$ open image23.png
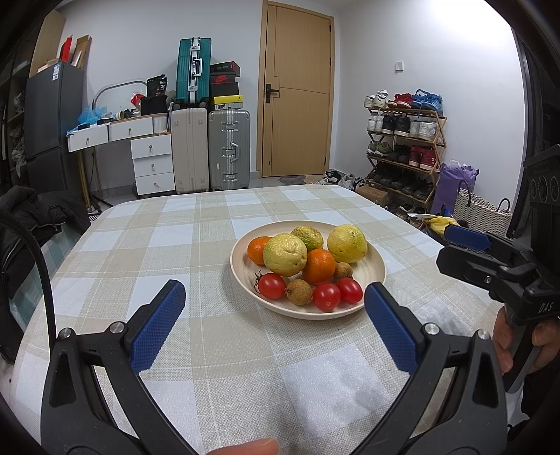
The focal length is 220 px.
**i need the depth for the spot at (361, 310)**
258 millimetres

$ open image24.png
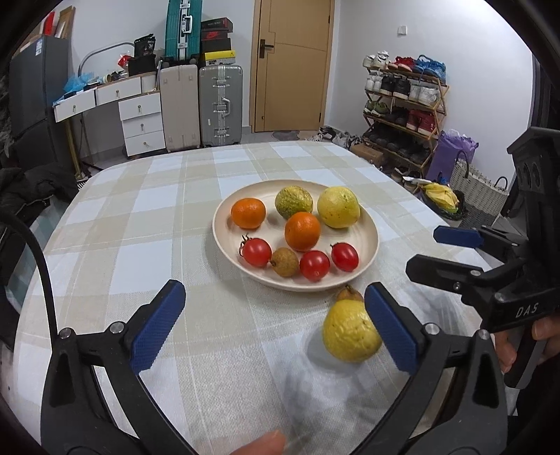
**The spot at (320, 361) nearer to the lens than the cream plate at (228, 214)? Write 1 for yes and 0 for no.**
1

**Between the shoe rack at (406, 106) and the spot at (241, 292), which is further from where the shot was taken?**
The shoe rack at (406, 106)

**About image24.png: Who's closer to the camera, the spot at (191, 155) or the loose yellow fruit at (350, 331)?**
The loose yellow fruit at (350, 331)

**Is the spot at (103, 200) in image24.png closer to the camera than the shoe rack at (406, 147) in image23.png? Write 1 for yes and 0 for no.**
1

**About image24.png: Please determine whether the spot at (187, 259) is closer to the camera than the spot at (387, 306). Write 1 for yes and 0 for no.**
0

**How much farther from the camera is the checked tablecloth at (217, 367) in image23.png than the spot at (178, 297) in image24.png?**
79 millimetres

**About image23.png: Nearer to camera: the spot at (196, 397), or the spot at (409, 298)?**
The spot at (196, 397)

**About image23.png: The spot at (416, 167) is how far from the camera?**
1516 millimetres

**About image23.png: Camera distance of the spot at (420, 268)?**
339 millimetres

